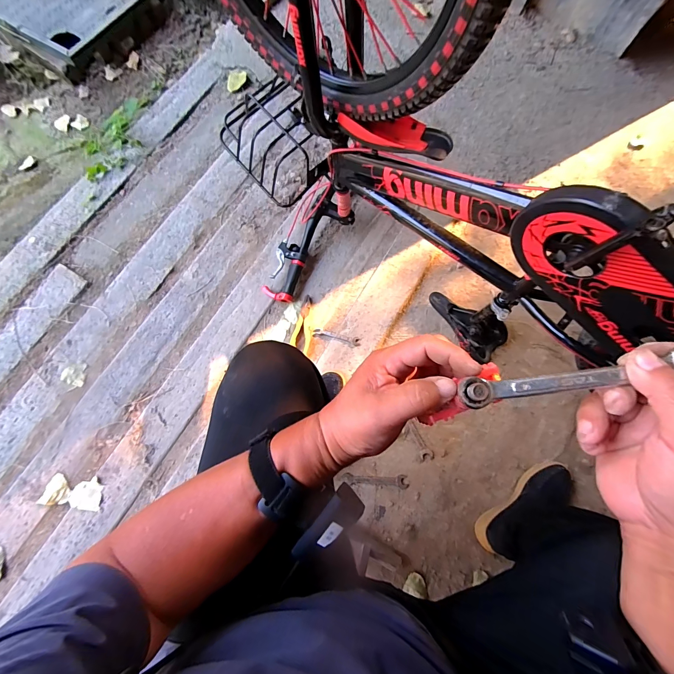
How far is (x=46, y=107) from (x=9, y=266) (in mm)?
602

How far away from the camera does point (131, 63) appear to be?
1129 mm

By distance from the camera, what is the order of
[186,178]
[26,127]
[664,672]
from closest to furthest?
[664,672]
[186,178]
[26,127]

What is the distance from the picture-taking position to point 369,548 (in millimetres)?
705

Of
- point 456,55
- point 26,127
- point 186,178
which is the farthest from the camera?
point 26,127

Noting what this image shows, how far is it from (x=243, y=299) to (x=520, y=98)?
107.1cm

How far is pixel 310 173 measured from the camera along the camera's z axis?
0.75 metres

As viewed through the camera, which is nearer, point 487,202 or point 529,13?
point 487,202

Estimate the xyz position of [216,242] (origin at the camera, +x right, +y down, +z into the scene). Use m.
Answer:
(-0.346, -0.271, 0.924)

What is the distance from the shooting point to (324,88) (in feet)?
1.70

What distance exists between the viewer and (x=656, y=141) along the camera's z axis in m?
1.04

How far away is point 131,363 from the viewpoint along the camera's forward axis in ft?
2.73

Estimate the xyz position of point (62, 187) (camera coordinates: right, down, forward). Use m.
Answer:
(-0.815, -0.444, 0.955)

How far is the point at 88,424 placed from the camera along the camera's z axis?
790 millimetres

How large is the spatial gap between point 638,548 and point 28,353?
1.18 meters

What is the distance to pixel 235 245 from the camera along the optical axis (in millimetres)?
921

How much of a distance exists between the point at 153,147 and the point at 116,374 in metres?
0.69

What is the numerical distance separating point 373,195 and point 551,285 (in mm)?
390

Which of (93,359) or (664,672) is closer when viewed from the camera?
(664,672)

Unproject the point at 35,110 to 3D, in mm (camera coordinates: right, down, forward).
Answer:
(-1008, -757, 1077)

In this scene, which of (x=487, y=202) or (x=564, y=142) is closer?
(x=487, y=202)

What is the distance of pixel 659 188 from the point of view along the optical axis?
100.9 centimetres

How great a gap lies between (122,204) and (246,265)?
0.41 m
